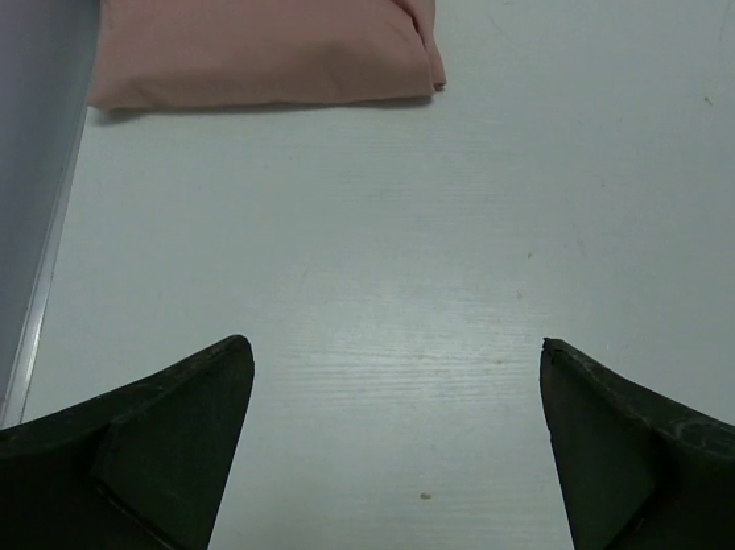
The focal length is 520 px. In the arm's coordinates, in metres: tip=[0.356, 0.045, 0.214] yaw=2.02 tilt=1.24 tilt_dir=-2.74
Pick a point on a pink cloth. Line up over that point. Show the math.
Pink cloth: at (191, 38)
Where the gripper would land: (364, 422)
Error right in the picture ≈ -0.134 m
Error up in the picture ≈ 0.258 m
Picture right, in the arm's axes = (cos(yaw), sin(yaw)) = (cos(2.02), sin(2.02)) = (-0.434, 0.901)
Picture up, in the arm's axes = (-sin(yaw), cos(yaw)) = (-0.901, -0.434)
Move = error right × picture right + error up × picture up = -0.134 × (-0.434, 0.901) + 0.258 × (-0.901, -0.434) = (-0.174, -0.233) m
New position = tip + move = (0.356, 0.045) + (-0.174, -0.233) = (0.182, -0.188) m
Distance to move = √((-0.174)² + (-0.233)²) = 0.291 m
Lined up to begin with (within 0.02 m)? 0.291 ≥ 0.02, so no
